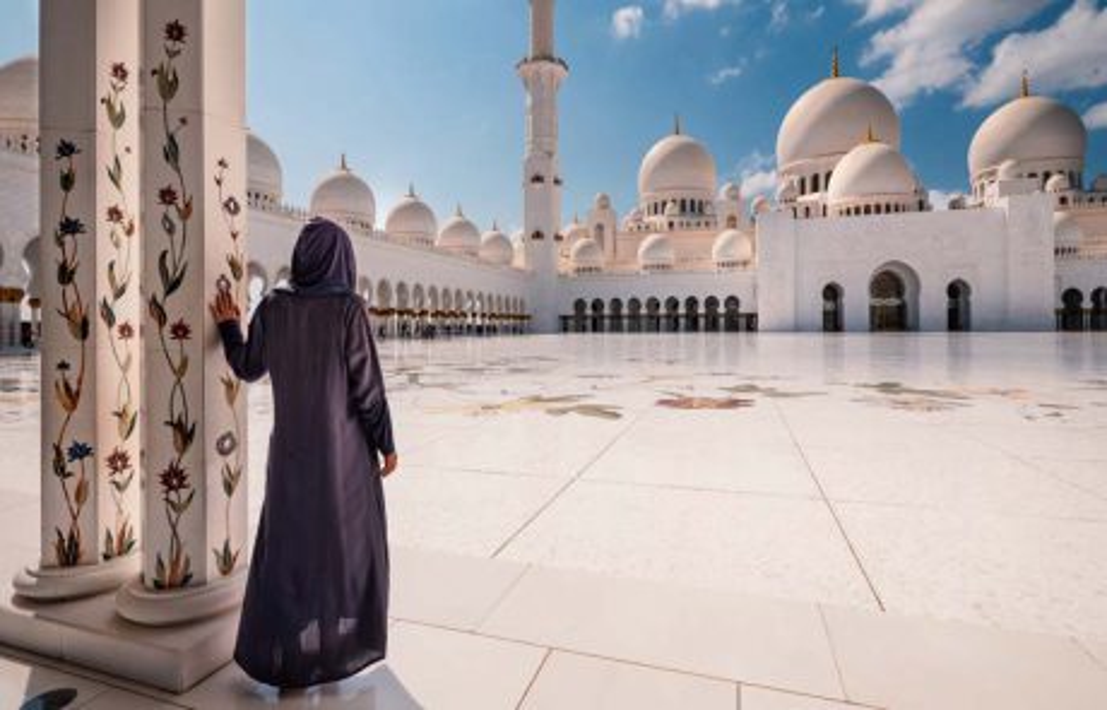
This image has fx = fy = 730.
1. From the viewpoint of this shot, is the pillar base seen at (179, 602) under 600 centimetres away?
yep
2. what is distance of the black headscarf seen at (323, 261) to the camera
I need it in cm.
264.0
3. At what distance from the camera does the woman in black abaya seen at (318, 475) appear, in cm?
258.4
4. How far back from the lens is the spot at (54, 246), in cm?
295.3
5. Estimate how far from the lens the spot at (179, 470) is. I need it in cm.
273.0
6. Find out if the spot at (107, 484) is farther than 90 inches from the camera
yep
